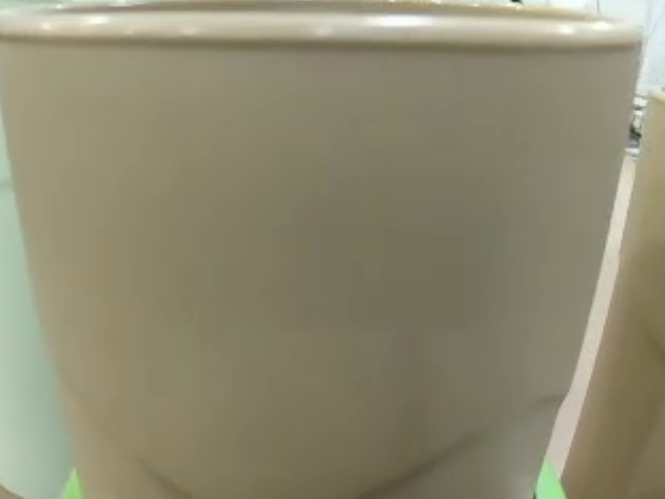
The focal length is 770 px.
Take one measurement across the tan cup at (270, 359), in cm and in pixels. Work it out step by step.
Physical size ≈ 5.8 cm
Endpoints: (54, 359), (576, 359)
Size in pixels = 576 − 54 = 522 px
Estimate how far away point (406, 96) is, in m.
0.057
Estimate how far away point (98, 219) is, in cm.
6.8
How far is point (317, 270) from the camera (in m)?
0.064
